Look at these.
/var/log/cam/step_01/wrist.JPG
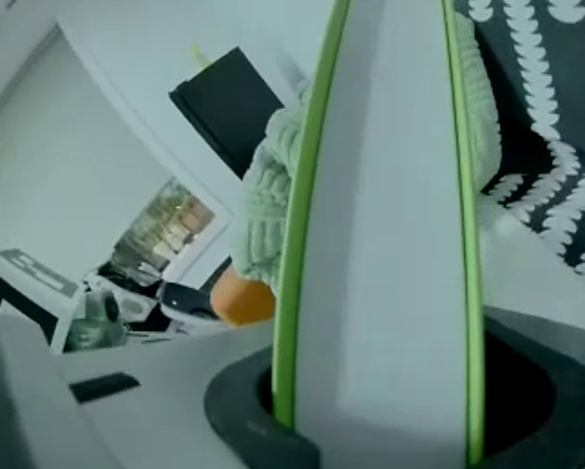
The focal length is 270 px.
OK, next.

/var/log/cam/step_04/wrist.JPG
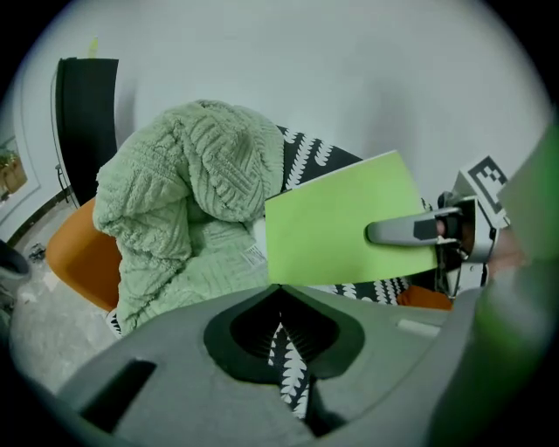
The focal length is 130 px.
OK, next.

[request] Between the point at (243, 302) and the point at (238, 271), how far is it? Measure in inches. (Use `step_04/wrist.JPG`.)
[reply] 7.0 inches.
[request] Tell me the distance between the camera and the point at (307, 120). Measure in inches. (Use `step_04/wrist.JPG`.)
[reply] 16.1 inches.
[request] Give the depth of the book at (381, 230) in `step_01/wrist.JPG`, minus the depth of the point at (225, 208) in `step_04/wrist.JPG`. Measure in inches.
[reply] -6.2 inches.
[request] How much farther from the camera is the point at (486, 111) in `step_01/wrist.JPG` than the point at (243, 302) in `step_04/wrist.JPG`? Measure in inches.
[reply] 6.9 inches.
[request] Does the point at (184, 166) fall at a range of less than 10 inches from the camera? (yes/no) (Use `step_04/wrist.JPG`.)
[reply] Yes.
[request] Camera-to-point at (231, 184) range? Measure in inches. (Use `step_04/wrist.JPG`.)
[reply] 9.0 inches.
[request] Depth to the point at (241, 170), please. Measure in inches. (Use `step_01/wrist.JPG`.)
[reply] 53.9 inches.
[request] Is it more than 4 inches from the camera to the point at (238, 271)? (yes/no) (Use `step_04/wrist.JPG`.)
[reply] Yes.
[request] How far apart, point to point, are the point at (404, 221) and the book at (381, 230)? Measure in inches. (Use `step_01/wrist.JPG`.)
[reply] 0.3 inches.
